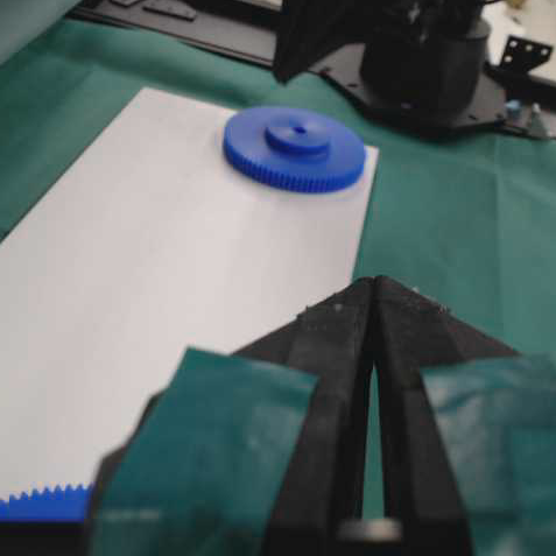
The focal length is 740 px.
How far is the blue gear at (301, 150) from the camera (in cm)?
59.9
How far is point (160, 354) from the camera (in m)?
0.422
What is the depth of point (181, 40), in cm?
75.4
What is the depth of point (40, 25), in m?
0.684
